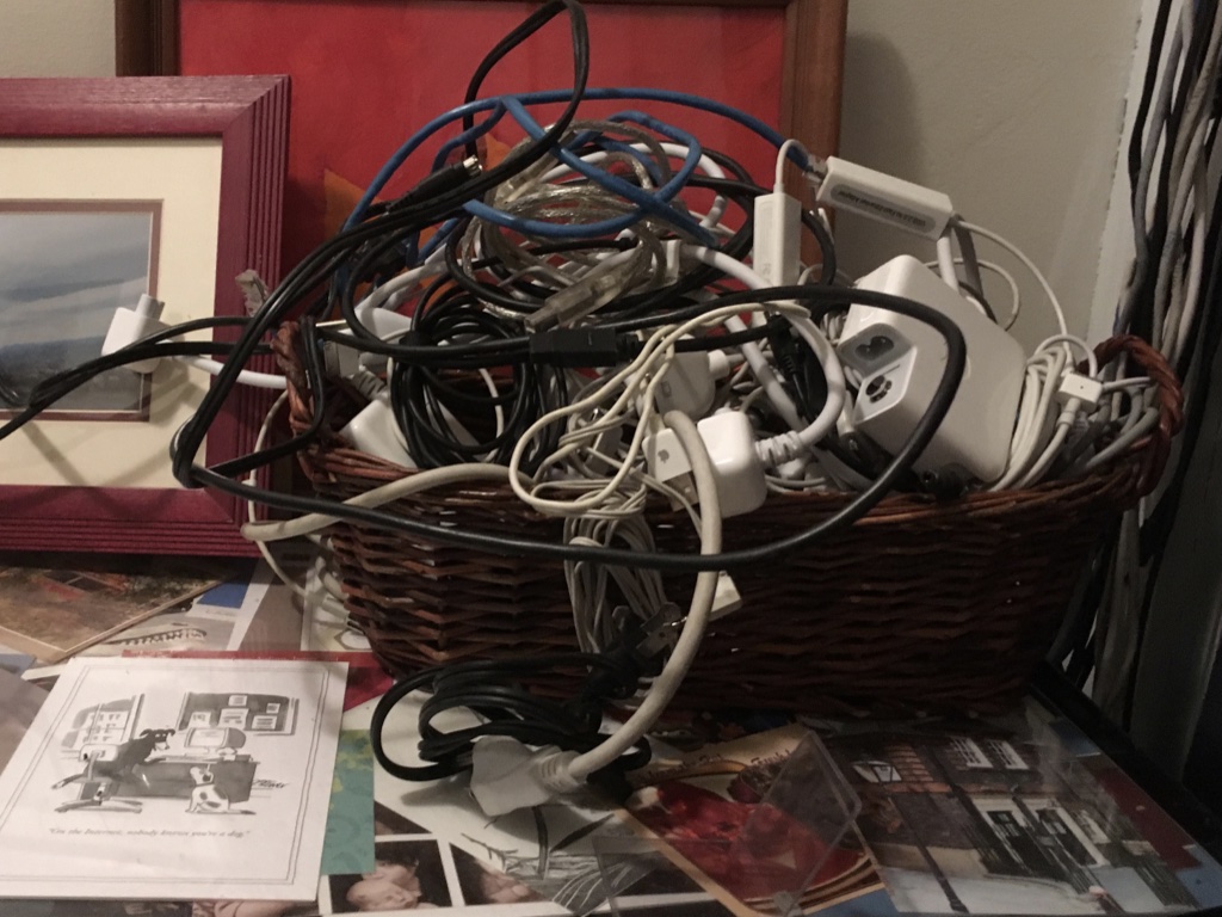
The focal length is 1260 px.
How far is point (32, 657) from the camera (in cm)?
61.2
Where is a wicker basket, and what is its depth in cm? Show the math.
Position in the image: (796, 607)
Opposite edges: (338, 570), (1071, 582)
Size in the image = sqrt((1071 - 338)^2 + (582 - 570)^2) = 733 px
Real size ≈ 33.1 cm
Distance = focal length * real size / size in the image = 1260 * 33.1 / 733 = 56.9 cm
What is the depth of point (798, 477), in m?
0.574
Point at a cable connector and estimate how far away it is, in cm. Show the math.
Position in the image: (882, 197)
Opposite edges: (813, 174), (950, 220)
Size in the image = sqrt((950 - 813)^2 + (220 - 174)^2) = 145 px
Real size ≈ 7.1 cm
Distance = focal length * real size / size in the image = 1260 * 7.1 / 145 = 61.7 cm
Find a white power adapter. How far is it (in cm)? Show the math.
Position in the image: (920, 368)
Opposite edges: (864, 277), (1001, 473)
Size in the image = sqrt((1001 - 864)^2 + (473 - 277)^2) = 239 px
Real size ≈ 10.4 cm
Distance = focal length * real size / size in the image = 1260 * 10.4 / 239 = 54.8 cm
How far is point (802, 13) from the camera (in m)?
0.766
